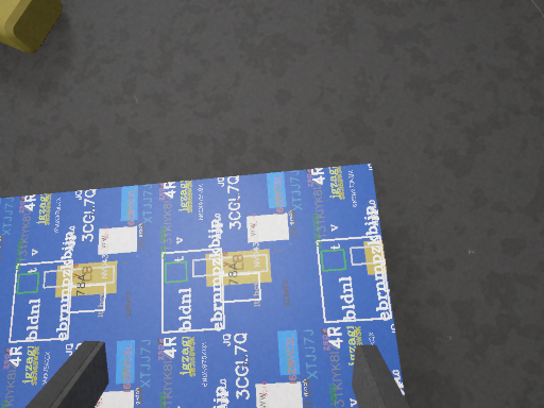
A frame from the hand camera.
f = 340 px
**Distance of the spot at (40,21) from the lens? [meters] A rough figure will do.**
~0.21 meters.

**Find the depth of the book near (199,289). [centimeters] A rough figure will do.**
~15 centimeters.

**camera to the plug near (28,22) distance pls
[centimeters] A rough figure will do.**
~21 centimeters.

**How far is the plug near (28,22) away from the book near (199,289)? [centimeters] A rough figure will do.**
~19 centimeters.

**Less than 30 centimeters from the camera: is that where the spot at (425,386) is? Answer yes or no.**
Yes.

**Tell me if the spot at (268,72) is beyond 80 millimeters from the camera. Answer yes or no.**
Yes.

